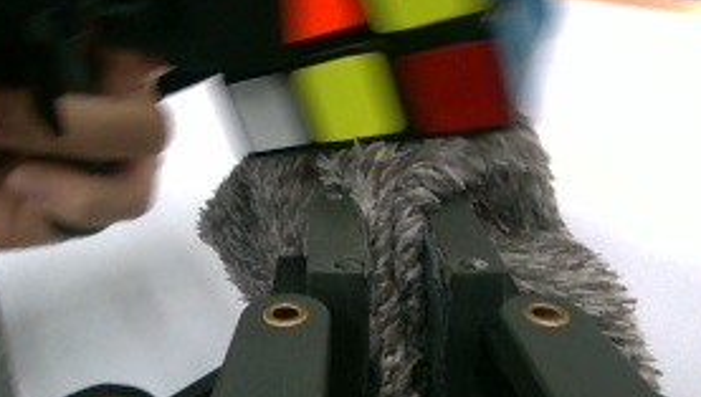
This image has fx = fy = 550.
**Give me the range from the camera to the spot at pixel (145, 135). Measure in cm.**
17.1 cm

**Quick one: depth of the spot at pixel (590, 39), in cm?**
42.1 cm

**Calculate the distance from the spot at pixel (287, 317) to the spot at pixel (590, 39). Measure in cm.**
42.1 cm

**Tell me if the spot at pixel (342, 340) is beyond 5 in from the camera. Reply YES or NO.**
NO

